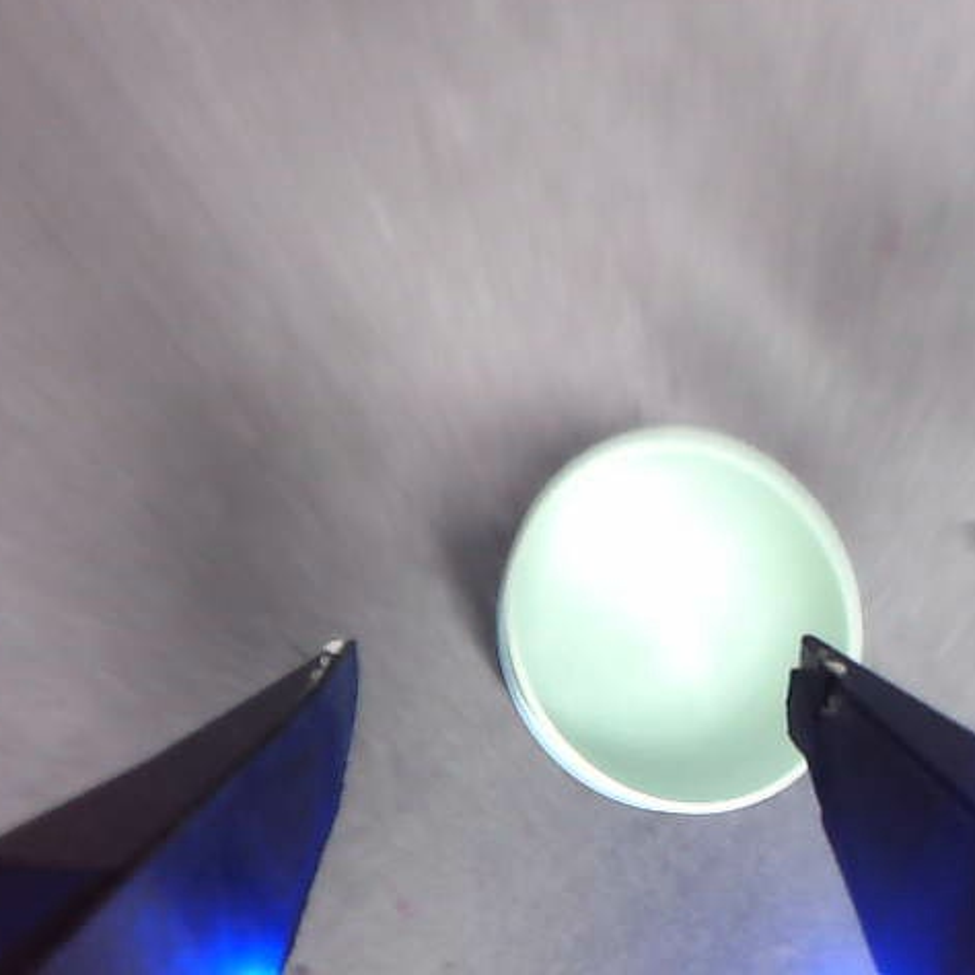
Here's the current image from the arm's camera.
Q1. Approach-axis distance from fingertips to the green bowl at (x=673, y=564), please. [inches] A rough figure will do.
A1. 11

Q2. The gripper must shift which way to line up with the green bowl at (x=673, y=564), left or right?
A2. right

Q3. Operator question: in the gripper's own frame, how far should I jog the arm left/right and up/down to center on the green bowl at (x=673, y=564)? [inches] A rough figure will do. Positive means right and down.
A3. 2, 5

